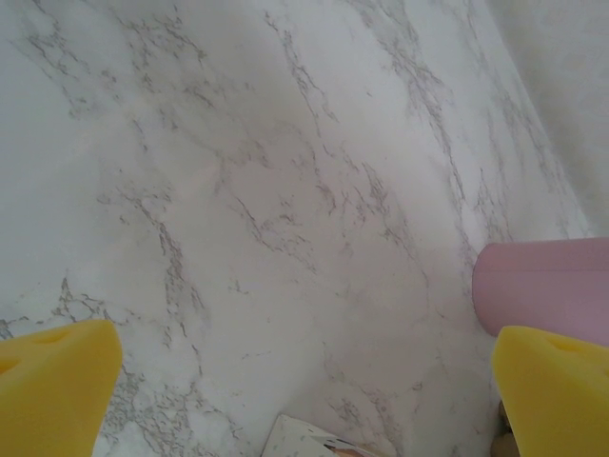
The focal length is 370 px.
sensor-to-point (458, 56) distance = 421 mm
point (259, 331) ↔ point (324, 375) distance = 67 mm
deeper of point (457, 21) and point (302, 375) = point (457, 21)
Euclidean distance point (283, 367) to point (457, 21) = 424 mm
